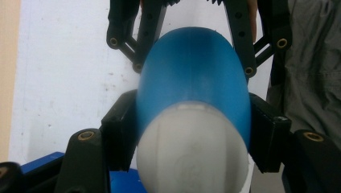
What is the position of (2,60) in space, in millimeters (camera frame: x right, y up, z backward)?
(-371, 81, -384)

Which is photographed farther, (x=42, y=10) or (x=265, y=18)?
(x=42, y=10)

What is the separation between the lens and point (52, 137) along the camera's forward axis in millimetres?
360

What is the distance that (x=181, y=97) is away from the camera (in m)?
0.06

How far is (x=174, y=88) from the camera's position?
0.07 meters

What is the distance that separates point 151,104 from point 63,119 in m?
0.36

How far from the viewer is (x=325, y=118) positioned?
0.38 metres

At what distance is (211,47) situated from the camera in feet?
0.22

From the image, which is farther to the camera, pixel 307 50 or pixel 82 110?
pixel 307 50

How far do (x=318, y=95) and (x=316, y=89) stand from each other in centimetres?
1.4

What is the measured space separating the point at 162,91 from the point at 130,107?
24 millimetres

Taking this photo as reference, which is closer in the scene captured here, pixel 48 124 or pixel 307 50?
pixel 48 124

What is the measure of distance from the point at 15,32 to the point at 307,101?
2.170 feet

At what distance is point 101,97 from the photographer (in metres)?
0.34

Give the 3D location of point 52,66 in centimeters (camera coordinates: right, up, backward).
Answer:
(-24.1, 6.2, -35.4)

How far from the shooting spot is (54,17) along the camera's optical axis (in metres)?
0.35

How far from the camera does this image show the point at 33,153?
1.208 ft
